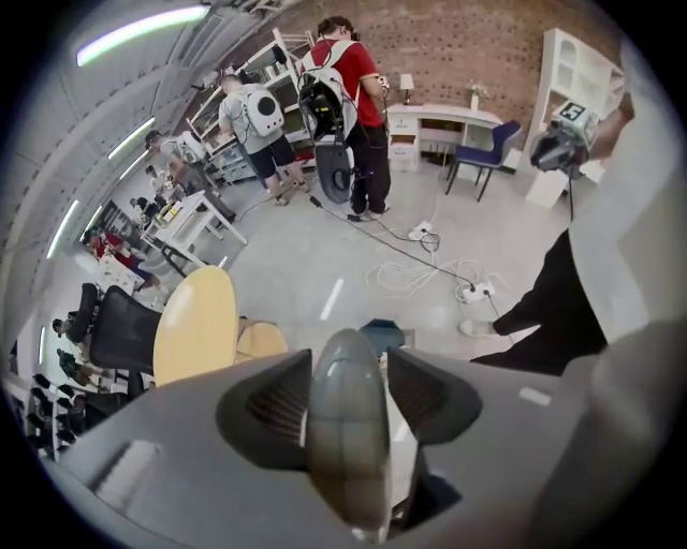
(1) I'm trying to figure out if pixel <289, 233> or pixel <424, 327> is closer to the camera. Which?
Solution: Pixel <424, 327>.
(2) Which is closest to the camera between pixel <480, 353> and pixel <397, 161>?
Solution: Pixel <480, 353>.
(3) I'm trying to figure out if pixel <304, 141> or pixel <461, 316> is closer to the camera. Which?
Solution: Pixel <461, 316>.
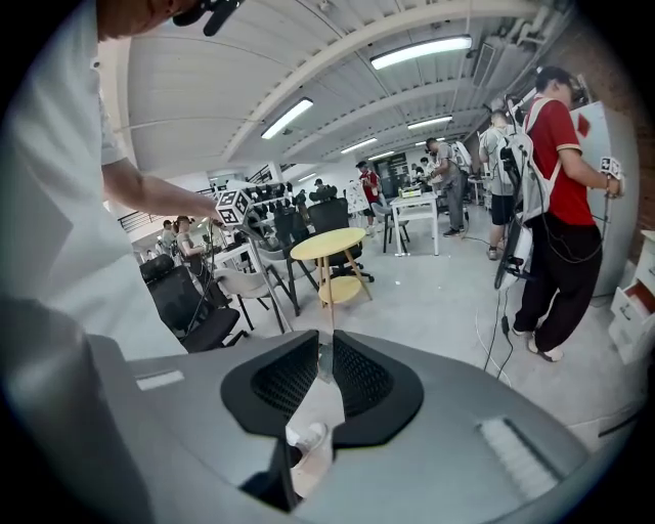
(4) I'm trying to figure out if pixel <455, 297> or pixel <364, 267> is closer to the camera. Which?
Solution: Pixel <455, 297>.
(5) Which is closest to the camera between pixel <293, 222> and pixel <281, 270>?
Solution: Pixel <281, 270>.
(6) I'm trying to figure out if pixel <299, 247> or pixel <410, 242> is closer to the camera. Which?
Solution: Pixel <299, 247>.
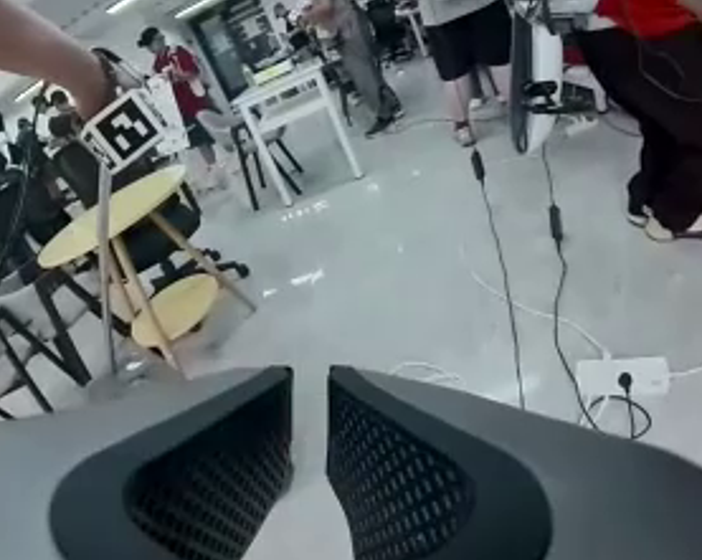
(7) I'm trying to figure out if pixel <548, 176> or pixel <211, 254> is closer to the camera. Which?
Solution: Pixel <548, 176>.
(8) Which is closest to the camera between pixel <69, 249> and pixel <356, 274>?
Solution: Pixel <69, 249>.
(9) I'm trying to figure out if pixel <231, 234> or pixel <62, 120> is closer to the camera. Which?
Solution: Pixel <62, 120>.
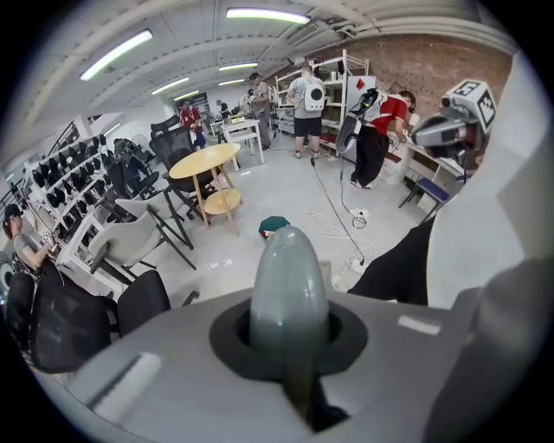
(10) I'm trying to figure out if pixel <311, 229> or pixel <319, 131> is closer to the camera. Which?
Solution: Pixel <311, 229>.
(11) Which is closest to the camera between pixel <299, 164> and pixel <323, 136>?
Solution: Pixel <299, 164>.
(12) I'm trying to figure out if pixel <264, 209> or pixel <324, 234> is closer to the camera. Which?
Solution: Pixel <324, 234>.
